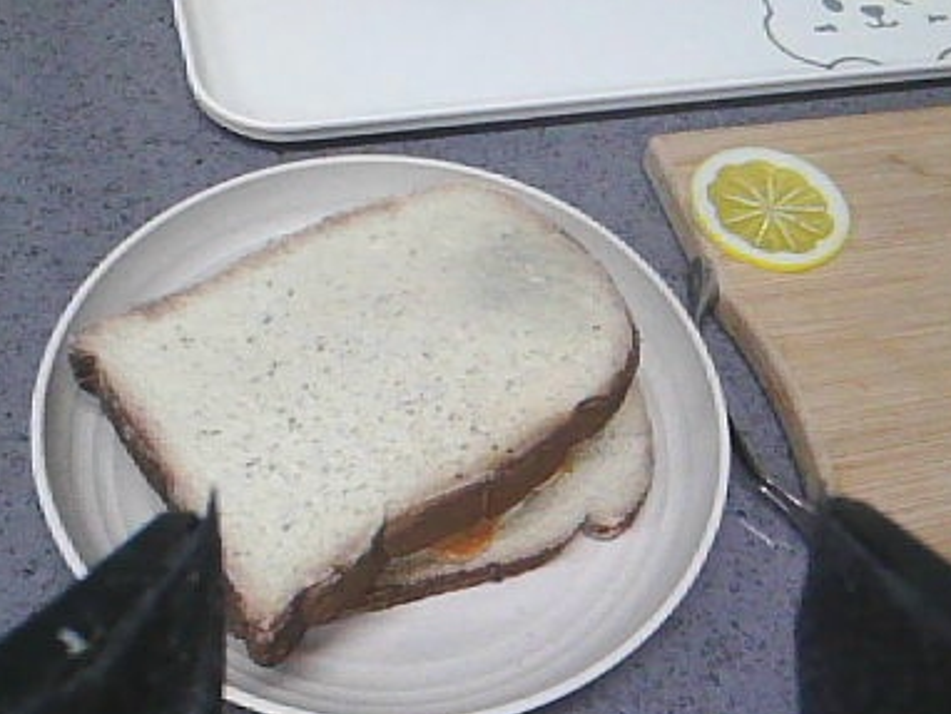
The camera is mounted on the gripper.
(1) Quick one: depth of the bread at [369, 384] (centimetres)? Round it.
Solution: 33 centimetres
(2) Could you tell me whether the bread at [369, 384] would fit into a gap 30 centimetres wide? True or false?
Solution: true
